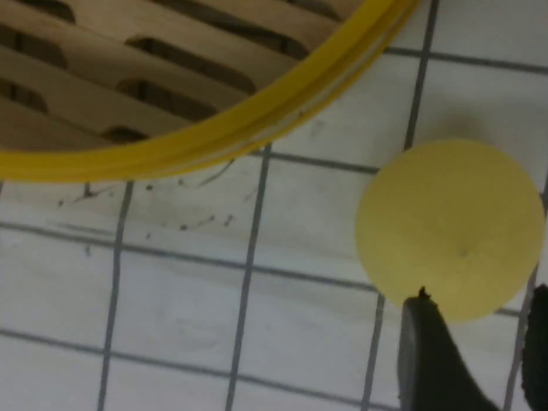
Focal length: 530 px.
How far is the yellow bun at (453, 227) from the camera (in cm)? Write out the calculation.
Real size: about 5.5 cm
Edges: (362, 200), (540, 254)
Size in the image = sqrt((540 - 362)^2 + (254 - 200)^2) = 186 px
Depth = focal length * real size / size in the image = 530 * 5.5 / 186 = 15.7 cm
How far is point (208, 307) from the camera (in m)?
0.20
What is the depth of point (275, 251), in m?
0.20
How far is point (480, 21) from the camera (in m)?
0.18
